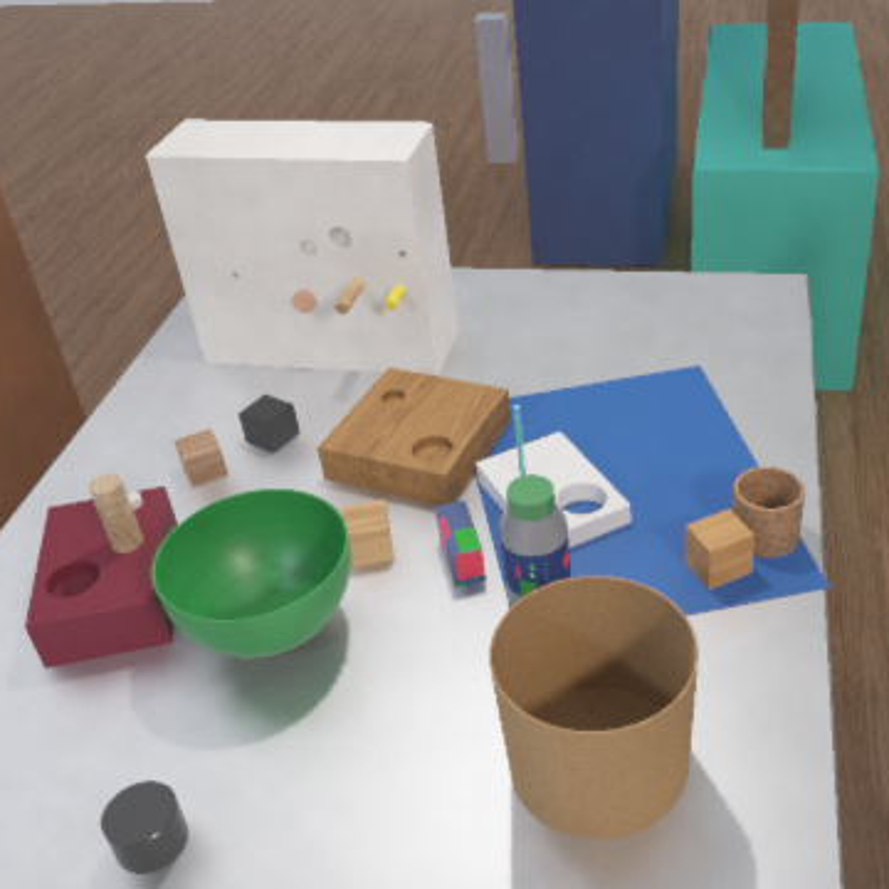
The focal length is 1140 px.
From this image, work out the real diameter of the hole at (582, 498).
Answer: 36 mm
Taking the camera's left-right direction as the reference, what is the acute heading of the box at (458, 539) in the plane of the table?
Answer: 78°
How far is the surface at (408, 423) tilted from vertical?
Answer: 90°
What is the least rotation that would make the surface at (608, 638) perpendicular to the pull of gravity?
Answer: 88°
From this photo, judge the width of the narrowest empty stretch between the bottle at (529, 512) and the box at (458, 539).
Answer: 16 mm
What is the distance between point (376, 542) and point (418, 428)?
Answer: 114 mm
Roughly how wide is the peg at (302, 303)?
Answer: 19 mm
